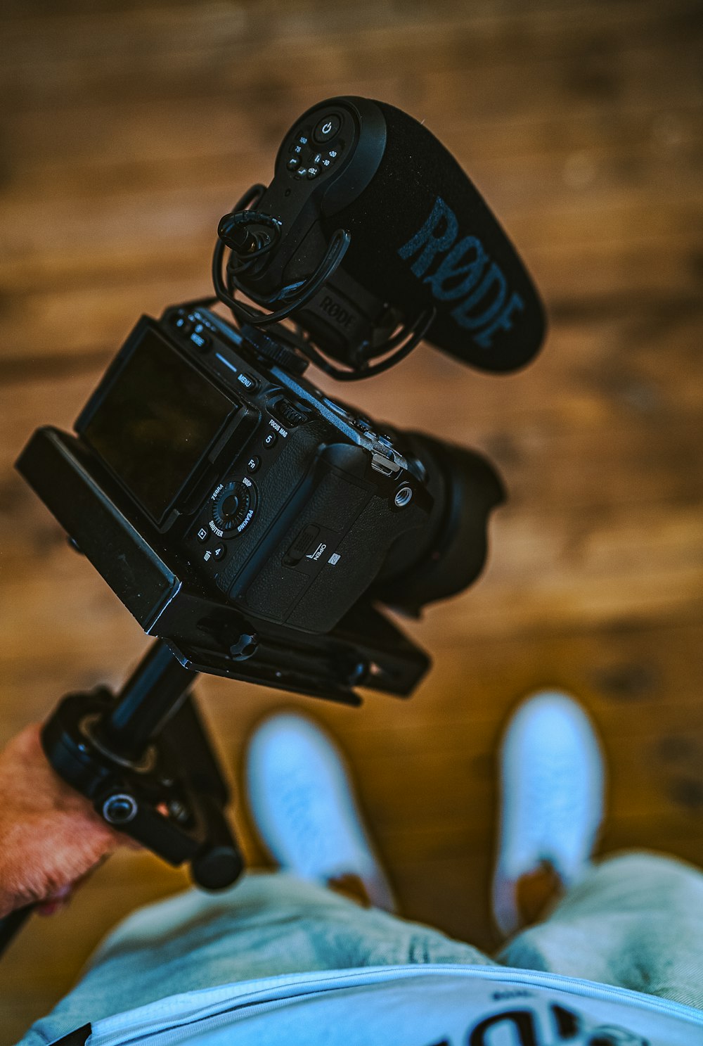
> From end to end, how long is the control dial at 233,507? (in m) Just the number.
0.024
> Please work out how wide the camera lcd screen at 156,422 is. (in m) Just the number.
0.066
> For the camera lens and the control dial at 233,507, which is farther from the camera?
camera lens
